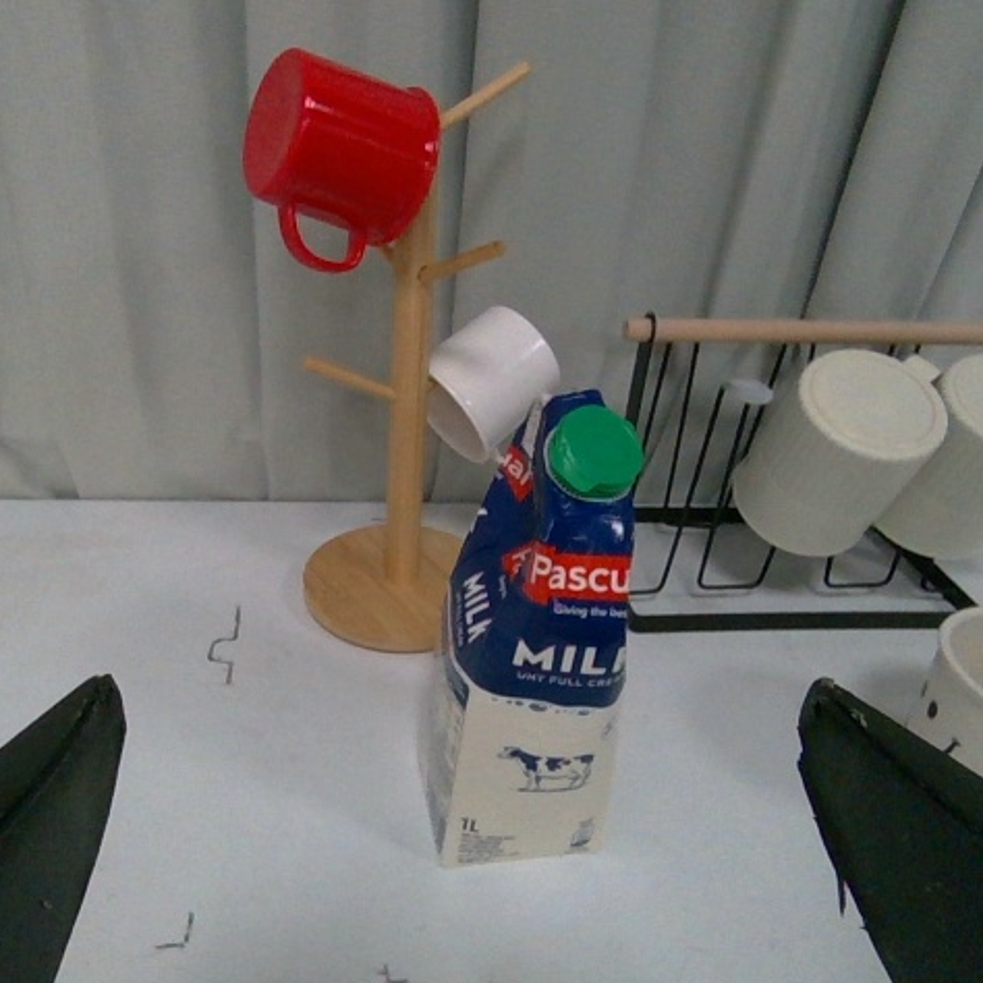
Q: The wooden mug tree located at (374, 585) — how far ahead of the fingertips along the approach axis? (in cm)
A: Around 35.4 cm
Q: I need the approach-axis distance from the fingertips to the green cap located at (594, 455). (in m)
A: Around 0.167 m
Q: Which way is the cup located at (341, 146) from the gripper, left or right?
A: Left
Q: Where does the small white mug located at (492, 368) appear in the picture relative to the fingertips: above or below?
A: Above
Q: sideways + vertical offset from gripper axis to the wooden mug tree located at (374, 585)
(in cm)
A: Left by 0.6 cm and down by 23.5 cm
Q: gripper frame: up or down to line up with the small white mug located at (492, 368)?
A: Down
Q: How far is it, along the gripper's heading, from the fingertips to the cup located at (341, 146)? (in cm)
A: Around 30.8 cm
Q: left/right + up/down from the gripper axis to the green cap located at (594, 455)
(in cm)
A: Right by 6.5 cm and down by 5.1 cm
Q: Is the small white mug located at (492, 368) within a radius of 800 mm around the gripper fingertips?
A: Yes
